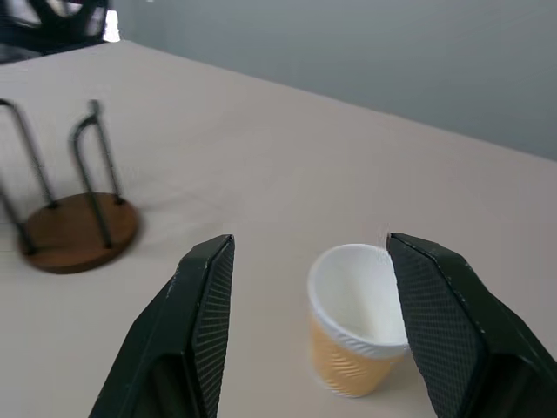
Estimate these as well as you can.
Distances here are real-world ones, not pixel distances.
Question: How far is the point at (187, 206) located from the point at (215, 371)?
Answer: 12.4 in

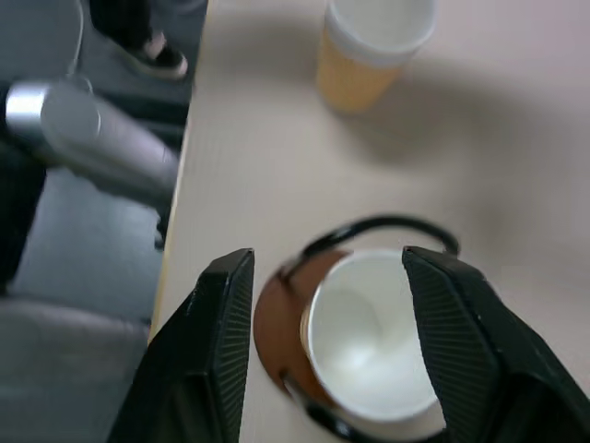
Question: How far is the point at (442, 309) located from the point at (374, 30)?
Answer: 8.2 in

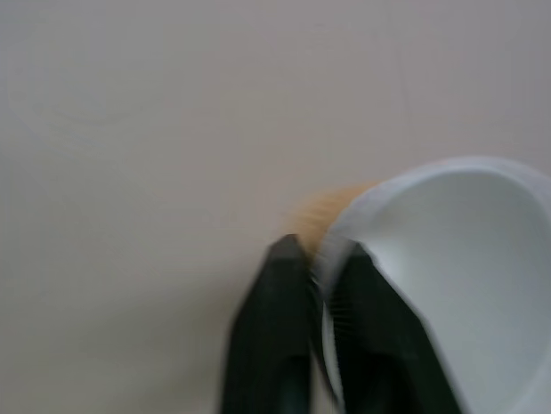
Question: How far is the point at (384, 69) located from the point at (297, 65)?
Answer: 2.4 in

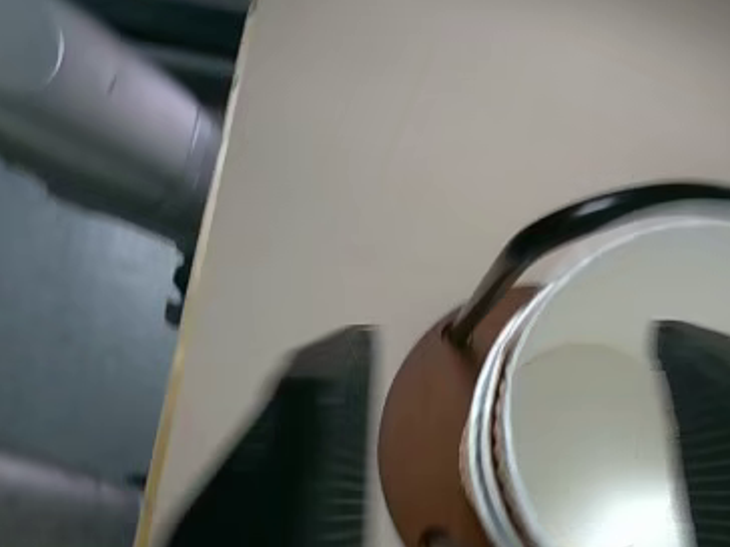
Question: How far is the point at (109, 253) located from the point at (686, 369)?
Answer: 38.8 in

